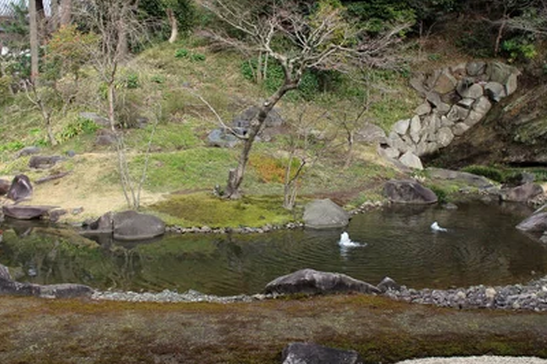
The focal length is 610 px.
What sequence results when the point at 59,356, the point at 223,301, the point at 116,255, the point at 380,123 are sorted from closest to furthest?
1. the point at 59,356
2. the point at 223,301
3. the point at 116,255
4. the point at 380,123

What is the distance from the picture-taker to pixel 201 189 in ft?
50.9

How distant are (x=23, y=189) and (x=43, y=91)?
287 inches

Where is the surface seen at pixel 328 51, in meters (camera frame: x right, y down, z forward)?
(1.23, -2.90, 13.41)

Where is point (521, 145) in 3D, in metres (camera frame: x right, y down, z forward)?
(8.44, -1.23, 20.11)

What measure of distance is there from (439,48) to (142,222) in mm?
16193

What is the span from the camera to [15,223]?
14.0m

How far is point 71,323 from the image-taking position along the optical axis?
6484 millimetres

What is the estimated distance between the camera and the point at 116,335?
6097 mm

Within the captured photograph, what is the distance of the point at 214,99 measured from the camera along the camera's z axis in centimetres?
2110

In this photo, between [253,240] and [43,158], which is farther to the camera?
[43,158]

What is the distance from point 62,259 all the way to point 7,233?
8.31 feet

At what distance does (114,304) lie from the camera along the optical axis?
24.3 ft

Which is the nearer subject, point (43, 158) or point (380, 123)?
point (43, 158)

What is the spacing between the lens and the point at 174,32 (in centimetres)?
2517

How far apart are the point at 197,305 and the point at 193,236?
5.59 meters

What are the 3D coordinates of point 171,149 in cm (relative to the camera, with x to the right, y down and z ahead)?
(-293, -93, 1783)

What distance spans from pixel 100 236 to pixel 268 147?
22.0 ft

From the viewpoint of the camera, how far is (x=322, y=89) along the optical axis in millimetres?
22827

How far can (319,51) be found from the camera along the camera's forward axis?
19629 millimetres

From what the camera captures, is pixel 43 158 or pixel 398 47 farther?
pixel 398 47

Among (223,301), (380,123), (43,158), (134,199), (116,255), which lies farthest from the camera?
(380,123)

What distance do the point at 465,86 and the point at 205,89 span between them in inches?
381
